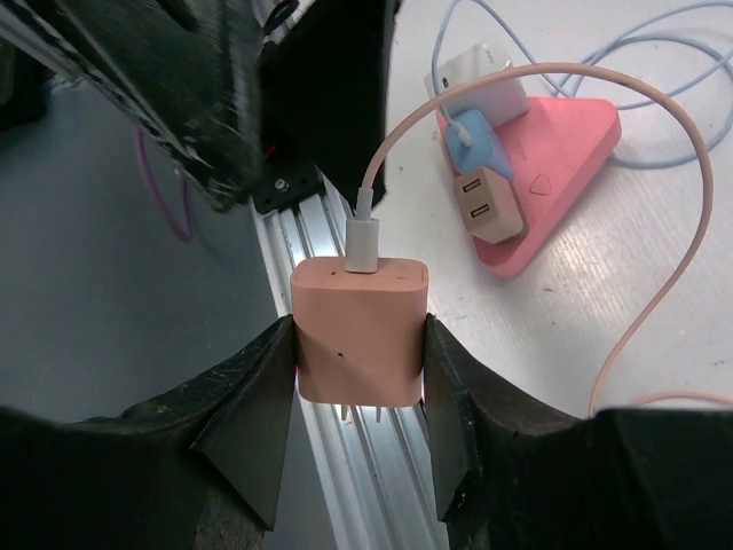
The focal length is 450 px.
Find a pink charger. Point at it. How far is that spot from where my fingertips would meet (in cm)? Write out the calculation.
Where the fingertips would meet: pixel (359, 328), depth ≈ 14.9 cm
Pink charger: pixel (361, 332), depth ≈ 13.3 cm
Forward = object depth - fingertip depth = 13.3 - 14.9 = -1.6 cm
Right of the fingertips ≈ 0.1 cm
Down from the fingertips ≈ -0.1 cm
Distance = √(forward² + right² + down²) = √((-1.6)² + 0.1² + (-0.1)²) = 1.6 cm
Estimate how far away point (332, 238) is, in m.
0.401
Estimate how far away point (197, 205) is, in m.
0.471
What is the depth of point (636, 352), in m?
0.294
